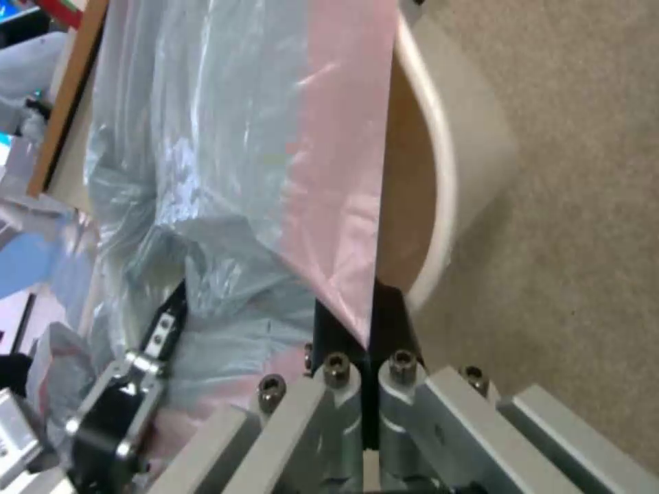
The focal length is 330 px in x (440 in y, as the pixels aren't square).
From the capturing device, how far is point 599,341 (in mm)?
350

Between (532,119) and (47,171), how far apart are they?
0.67 meters

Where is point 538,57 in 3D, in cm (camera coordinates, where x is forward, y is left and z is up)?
(46.4, -29.5, 20.4)

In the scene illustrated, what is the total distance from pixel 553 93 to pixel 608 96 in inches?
2.35

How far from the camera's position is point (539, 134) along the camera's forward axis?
440 mm

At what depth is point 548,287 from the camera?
1.290 feet

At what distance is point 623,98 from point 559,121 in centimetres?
6.2

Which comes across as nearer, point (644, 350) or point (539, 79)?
point (644, 350)

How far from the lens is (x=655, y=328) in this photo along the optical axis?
0.32m

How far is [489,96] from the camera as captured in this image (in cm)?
49.6

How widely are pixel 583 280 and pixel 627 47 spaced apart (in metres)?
0.22

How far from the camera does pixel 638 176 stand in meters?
0.36

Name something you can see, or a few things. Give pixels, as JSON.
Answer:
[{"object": "trash can", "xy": [440, 171]}]

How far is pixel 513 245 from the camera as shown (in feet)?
1.42

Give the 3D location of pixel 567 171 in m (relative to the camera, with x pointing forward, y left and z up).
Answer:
(0.407, -0.294, 0.074)

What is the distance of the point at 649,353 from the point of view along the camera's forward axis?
323mm
